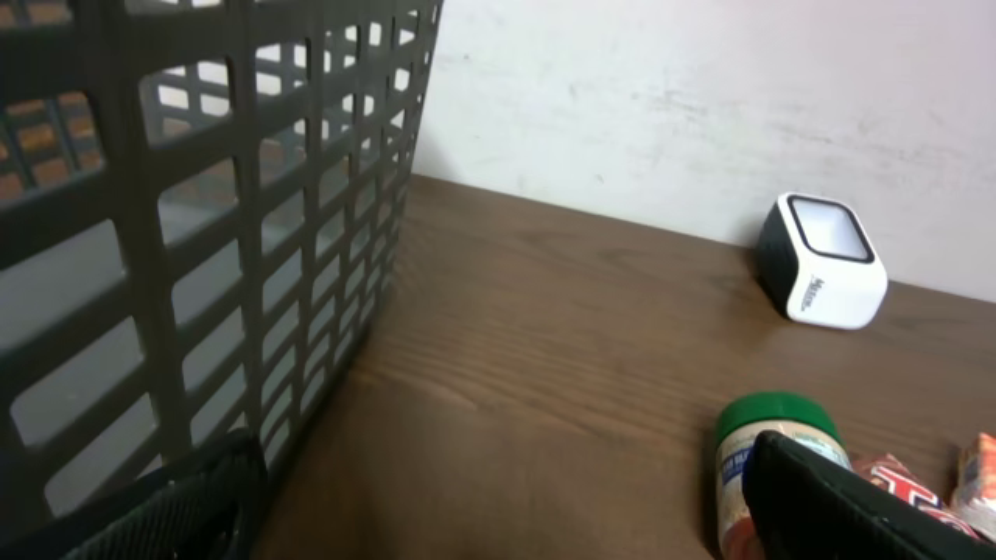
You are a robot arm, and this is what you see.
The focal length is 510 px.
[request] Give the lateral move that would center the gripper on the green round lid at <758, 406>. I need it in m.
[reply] right: 0.144 metres
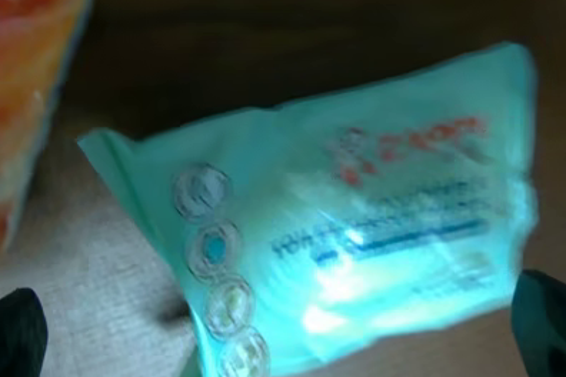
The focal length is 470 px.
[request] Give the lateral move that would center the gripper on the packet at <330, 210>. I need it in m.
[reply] right: 0.016 metres
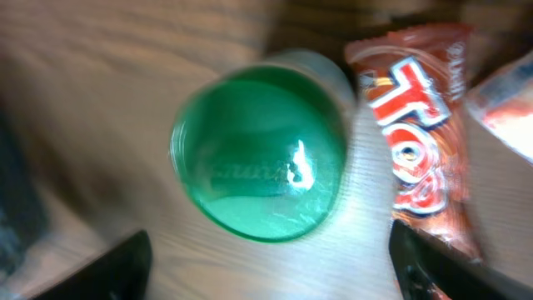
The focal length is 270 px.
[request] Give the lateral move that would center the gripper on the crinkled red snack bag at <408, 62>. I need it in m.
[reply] right: 0.065 metres
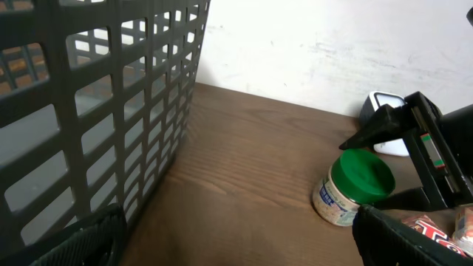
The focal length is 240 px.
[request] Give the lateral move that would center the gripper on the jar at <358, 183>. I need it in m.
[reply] right: 0.133 metres
